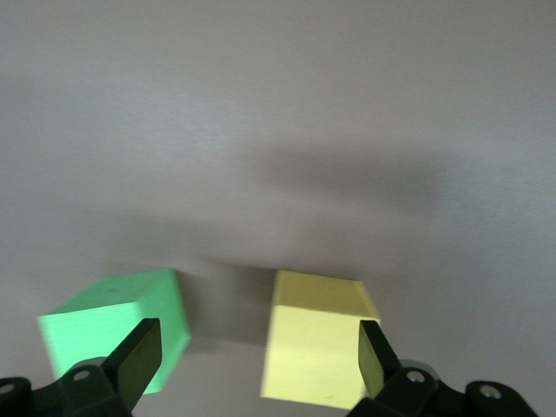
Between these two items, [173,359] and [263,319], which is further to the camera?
[263,319]

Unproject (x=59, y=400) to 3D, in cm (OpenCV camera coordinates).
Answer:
(-6.5, 5.5, 9.8)

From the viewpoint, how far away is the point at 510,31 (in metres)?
0.220

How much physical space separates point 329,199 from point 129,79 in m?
0.164

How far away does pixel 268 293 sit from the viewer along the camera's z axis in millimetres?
258

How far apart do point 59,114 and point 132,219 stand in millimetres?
90

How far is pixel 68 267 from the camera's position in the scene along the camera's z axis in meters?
0.260

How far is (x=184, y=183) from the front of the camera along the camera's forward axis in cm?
24.5

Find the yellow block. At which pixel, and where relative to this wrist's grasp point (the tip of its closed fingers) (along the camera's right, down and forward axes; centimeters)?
[317, 339], offset (3.2, 1.3, 3.4)

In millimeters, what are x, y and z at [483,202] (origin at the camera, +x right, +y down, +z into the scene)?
(146, -7, 240)

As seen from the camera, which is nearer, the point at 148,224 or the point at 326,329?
the point at 326,329

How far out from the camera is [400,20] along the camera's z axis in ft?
0.725

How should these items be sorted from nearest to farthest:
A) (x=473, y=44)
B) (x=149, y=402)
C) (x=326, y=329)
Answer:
(x=326, y=329)
(x=473, y=44)
(x=149, y=402)

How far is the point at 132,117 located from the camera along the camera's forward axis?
238 millimetres

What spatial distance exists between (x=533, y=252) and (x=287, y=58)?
0.226 metres

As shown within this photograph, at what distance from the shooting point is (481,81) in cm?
22.6

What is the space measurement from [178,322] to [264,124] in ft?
0.522

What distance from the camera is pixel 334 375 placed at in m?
0.202
